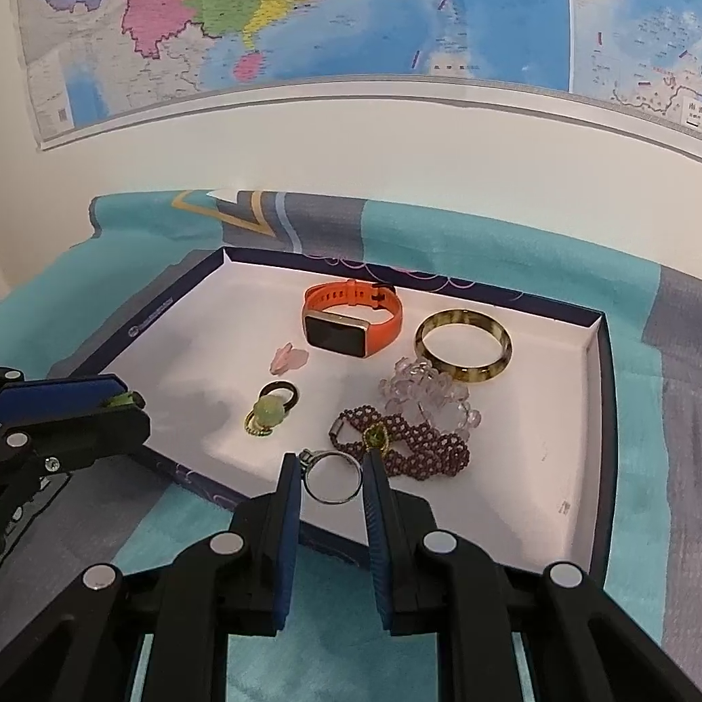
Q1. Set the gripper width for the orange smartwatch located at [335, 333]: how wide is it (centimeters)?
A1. Roughly 6.2 centimeters

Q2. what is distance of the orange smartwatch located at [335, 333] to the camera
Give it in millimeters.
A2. Roughly 253 millimeters

